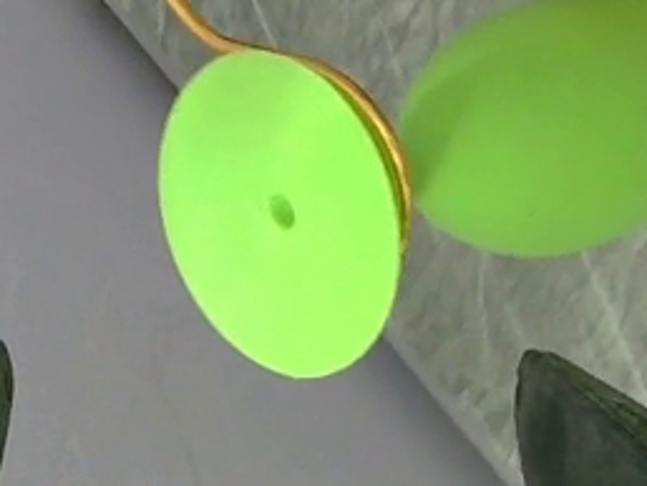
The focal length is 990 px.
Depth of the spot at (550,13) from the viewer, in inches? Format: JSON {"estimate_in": 11.4}
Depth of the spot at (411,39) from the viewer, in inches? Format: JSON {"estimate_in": 19.8}
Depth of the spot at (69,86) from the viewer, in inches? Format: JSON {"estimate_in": 24.5}
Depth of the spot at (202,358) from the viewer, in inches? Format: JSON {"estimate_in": 20.7}
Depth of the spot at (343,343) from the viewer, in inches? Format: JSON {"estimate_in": 8.5}
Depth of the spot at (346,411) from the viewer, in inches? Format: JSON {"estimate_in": 21.6}
